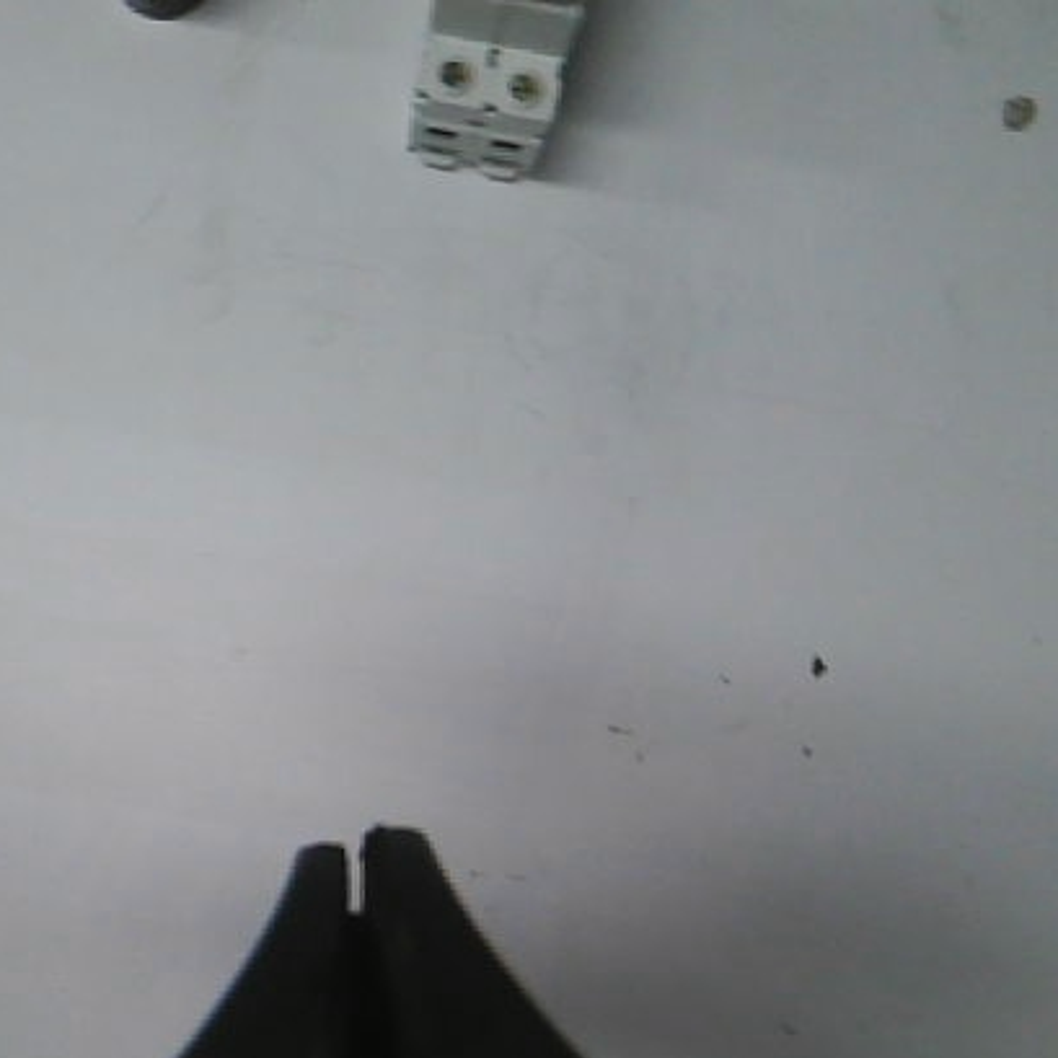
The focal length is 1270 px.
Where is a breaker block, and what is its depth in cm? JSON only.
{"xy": [497, 78], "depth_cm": 31.7}
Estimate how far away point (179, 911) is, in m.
0.352
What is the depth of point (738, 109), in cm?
36.2
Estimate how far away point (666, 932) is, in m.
0.353
